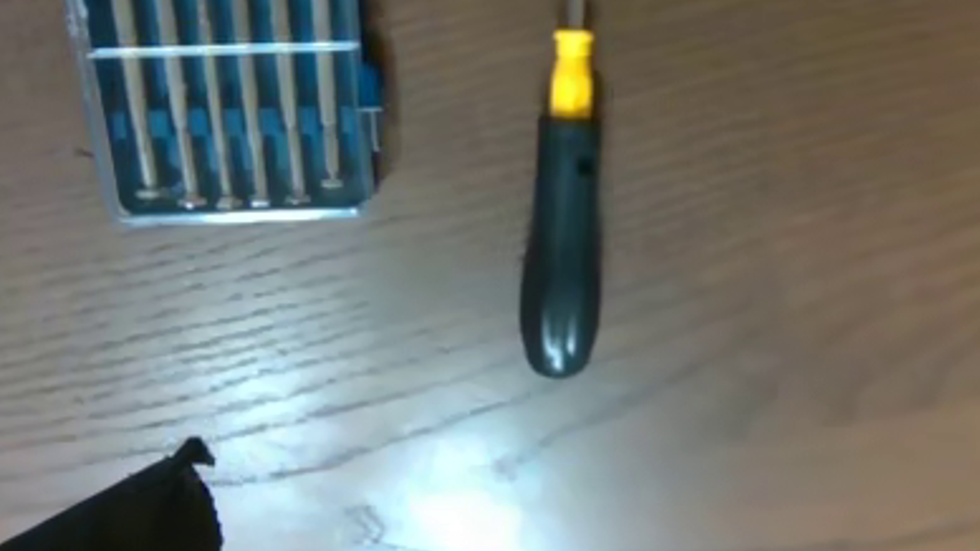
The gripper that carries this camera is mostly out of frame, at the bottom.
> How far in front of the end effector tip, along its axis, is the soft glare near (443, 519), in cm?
13.1 centimeters or so.
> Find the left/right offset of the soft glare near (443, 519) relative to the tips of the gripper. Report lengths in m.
0.052 meters to the left, approximately.
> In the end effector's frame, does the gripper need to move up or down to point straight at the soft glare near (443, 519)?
Go down.
